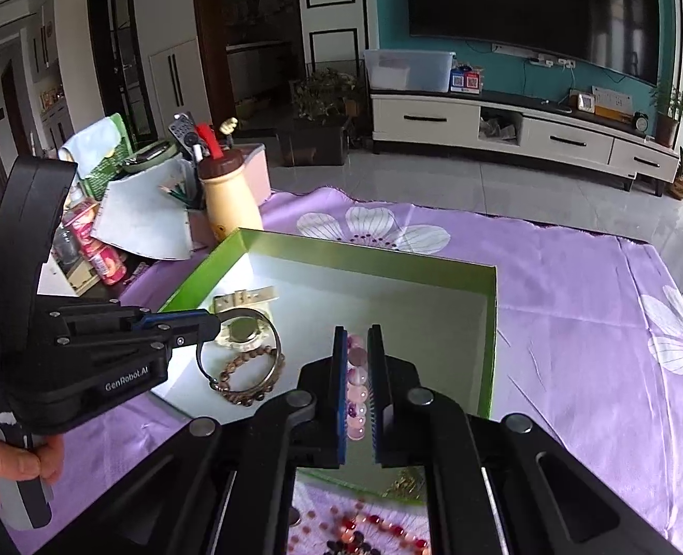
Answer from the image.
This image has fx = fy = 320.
what is distance of the point at <433, 410> to the camera
Reply in plain English.
I'd estimate 7.3 cm.
How far back from the lens is the point at <517, 188>? Reply in plain English.
It's about 140.7 cm away.
dist the point at <407, 156> to the point at <433, 410>? Reply in plain English.
I get 188.6 cm.
The point at <133, 440> is how far from the camera? Reply in plain English.
It's 23.1 cm away.
